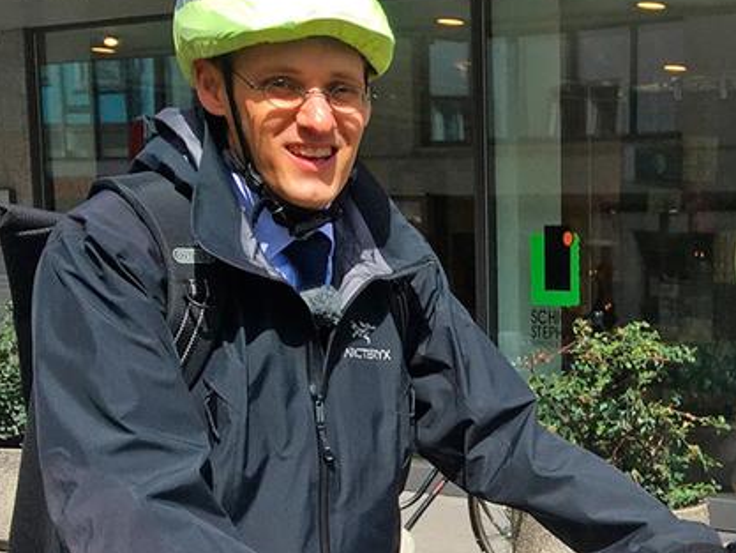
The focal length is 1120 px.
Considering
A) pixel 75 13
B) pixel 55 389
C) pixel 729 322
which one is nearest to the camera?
pixel 55 389

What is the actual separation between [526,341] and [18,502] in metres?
6.56

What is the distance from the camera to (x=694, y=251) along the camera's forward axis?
726 cm

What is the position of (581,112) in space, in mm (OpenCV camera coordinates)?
(1496, -1152, 7804)

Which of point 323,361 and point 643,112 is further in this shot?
point 643,112

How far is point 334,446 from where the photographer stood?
5.44 ft

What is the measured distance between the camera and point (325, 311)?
1696mm

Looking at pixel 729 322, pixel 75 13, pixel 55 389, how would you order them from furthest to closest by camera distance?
1. pixel 75 13
2. pixel 729 322
3. pixel 55 389

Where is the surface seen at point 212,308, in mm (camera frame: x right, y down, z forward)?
(-217, 45, 1591)

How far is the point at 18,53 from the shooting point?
33.4ft

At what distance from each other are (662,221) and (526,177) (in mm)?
1101

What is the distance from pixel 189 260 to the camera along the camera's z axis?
159 cm

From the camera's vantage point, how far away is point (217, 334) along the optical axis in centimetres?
160

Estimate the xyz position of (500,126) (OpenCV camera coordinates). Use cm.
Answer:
(95, -108, 803)

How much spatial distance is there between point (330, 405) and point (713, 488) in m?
3.57

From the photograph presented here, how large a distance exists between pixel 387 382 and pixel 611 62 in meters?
6.29

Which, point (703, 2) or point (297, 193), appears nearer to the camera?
point (297, 193)

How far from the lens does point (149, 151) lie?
1.76m

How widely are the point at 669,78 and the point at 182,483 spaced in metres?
6.54

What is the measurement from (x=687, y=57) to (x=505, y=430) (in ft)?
19.4

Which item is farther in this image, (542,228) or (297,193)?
(542,228)

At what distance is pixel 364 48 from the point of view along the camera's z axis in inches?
67.4

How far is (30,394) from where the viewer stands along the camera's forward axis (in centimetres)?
167
